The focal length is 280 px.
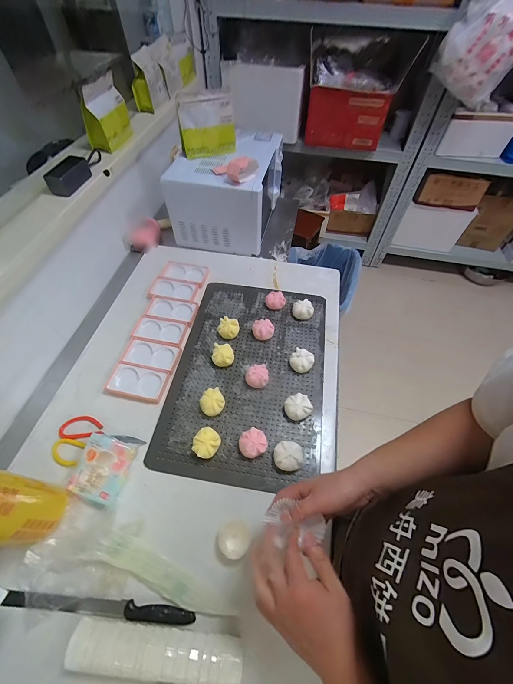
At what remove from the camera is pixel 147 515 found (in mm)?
591

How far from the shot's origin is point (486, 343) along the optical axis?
2.079 metres

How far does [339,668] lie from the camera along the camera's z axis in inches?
11.48

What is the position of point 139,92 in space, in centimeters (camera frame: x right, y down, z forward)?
(-43.3, -92.2, 103.8)

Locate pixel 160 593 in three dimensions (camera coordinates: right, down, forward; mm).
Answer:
(-177, 466, 519)

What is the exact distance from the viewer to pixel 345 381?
6.730ft

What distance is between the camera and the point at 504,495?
0.251 metres

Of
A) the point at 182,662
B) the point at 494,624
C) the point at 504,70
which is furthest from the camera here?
the point at 504,70

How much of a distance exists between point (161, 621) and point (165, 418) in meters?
0.371

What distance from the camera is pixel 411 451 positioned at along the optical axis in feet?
1.314

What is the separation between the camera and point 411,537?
1.007ft

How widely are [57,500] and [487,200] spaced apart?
246.9 cm

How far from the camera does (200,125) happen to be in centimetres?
89.4

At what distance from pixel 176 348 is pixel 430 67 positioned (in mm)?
1441

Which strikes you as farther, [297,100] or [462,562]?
[297,100]

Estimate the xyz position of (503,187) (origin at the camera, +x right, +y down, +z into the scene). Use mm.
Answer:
(1458, -911, 1658)

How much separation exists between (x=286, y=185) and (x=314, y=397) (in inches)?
68.16

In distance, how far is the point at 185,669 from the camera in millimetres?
430

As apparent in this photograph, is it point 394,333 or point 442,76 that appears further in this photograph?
point 394,333

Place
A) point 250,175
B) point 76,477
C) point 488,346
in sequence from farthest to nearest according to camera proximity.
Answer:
point 488,346 → point 250,175 → point 76,477

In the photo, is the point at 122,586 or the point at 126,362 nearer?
the point at 122,586

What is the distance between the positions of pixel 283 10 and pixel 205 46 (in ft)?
1.748

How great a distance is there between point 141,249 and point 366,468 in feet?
3.448
